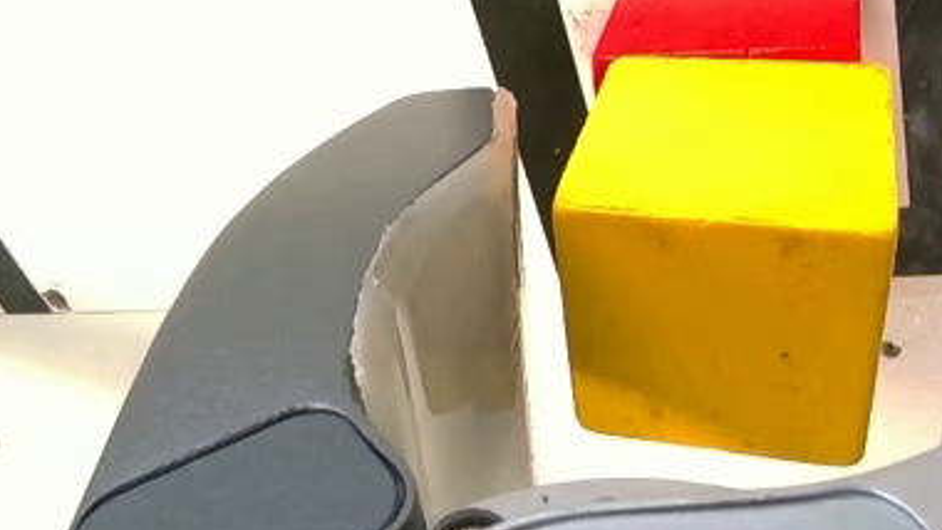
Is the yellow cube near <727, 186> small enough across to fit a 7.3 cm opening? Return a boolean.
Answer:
true
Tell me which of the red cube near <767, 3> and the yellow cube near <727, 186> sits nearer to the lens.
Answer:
the yellow cube
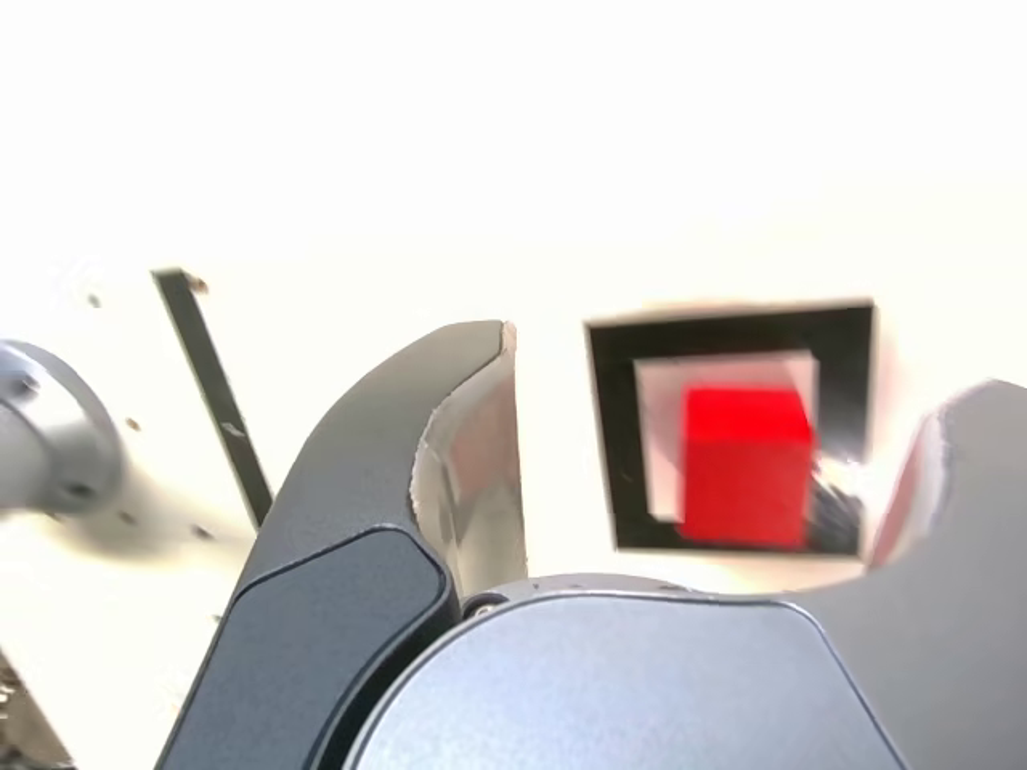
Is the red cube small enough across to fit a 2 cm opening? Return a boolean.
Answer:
false
